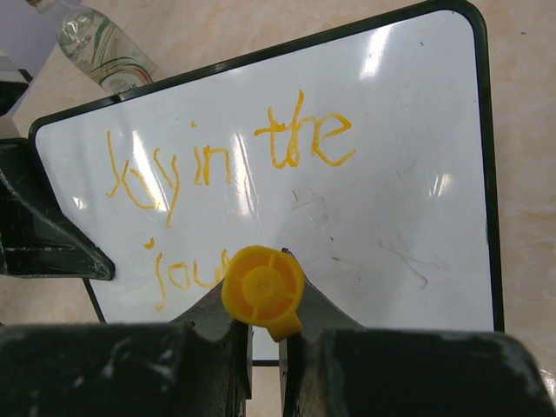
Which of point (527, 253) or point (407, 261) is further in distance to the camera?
point (527, 253)

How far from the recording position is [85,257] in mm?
259

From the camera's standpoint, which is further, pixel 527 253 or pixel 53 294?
pixel 53 294

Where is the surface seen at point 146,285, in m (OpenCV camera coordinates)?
(-0.102, 0.057, 0.262)

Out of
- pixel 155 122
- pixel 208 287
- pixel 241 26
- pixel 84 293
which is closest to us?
pixel 155 122

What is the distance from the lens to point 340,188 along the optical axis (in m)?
0.200

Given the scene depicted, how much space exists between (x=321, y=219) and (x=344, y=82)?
7.9cm

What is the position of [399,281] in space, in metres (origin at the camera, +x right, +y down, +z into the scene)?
(0.074, 0.042, 0.207)

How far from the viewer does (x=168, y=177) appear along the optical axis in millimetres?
228

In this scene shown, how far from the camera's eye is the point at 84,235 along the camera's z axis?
0.261 meters

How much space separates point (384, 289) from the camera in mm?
211

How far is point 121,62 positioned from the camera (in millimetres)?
380

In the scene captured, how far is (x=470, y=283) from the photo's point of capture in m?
0.195

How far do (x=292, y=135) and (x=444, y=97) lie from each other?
0.268 feet

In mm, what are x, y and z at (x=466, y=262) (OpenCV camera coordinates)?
(107, 29, 192)

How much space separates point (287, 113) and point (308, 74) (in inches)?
0.94

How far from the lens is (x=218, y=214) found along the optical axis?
0.743 feet

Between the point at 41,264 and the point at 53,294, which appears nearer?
the point at 41,264

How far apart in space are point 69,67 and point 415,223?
64.9cm

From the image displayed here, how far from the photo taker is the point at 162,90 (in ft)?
0.691

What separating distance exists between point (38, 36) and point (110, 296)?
0.655 meters

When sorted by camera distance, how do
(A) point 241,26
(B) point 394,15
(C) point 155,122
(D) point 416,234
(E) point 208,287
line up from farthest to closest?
(A) point 241,26 > (E) point 208,287 > (C) point 155,122 > (D) point 416,234 > (B) point 394,15

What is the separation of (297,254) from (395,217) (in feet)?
0.214
